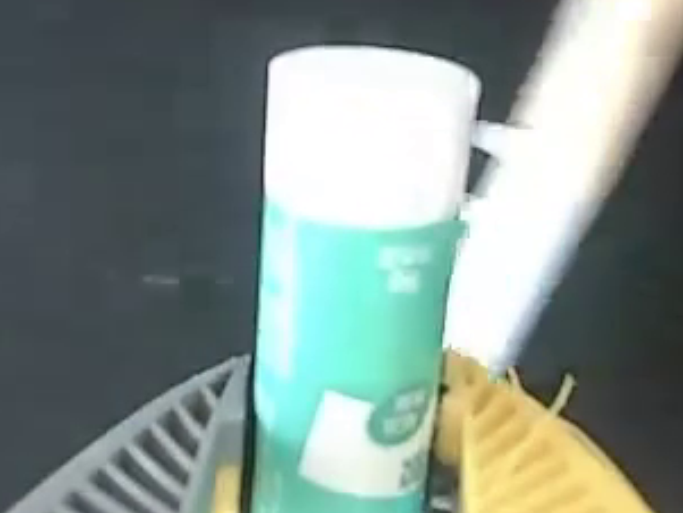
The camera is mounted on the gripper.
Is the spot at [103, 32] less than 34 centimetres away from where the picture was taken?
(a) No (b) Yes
(b)
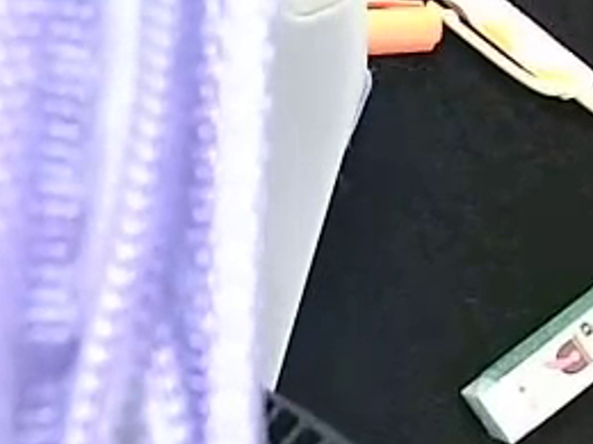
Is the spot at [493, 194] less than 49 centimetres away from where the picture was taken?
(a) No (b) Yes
(b)
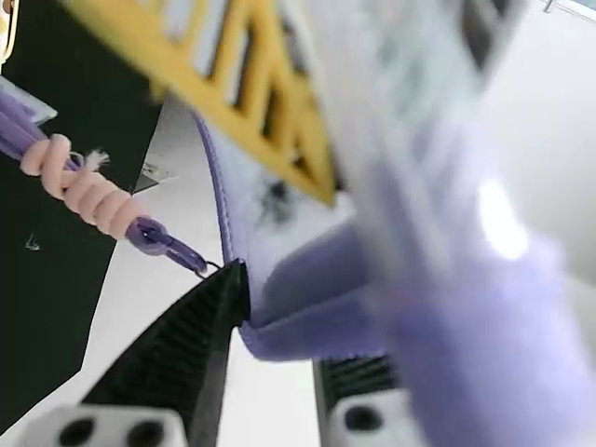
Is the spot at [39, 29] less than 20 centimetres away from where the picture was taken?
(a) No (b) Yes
(a)
